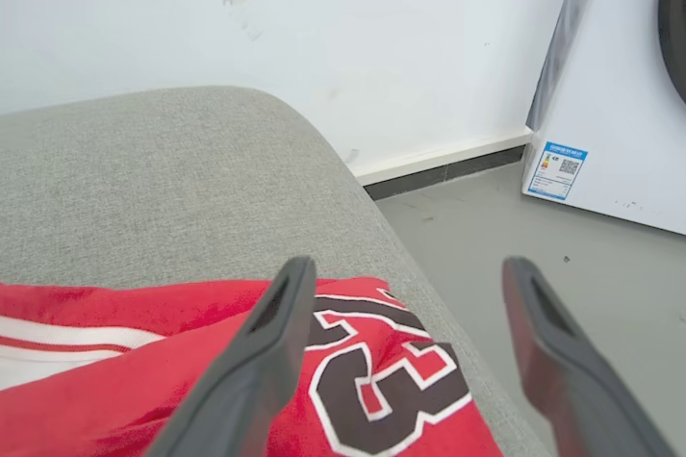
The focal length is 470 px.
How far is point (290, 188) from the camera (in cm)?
31.8
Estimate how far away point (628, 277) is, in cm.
85.8
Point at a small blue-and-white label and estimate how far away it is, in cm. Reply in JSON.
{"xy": [556, 169], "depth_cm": 84.5}
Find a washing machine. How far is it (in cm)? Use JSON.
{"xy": [653, 200], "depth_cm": 85.1}
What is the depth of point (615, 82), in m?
0.721
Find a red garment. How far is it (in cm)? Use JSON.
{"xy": [74, 442], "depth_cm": 13.4}
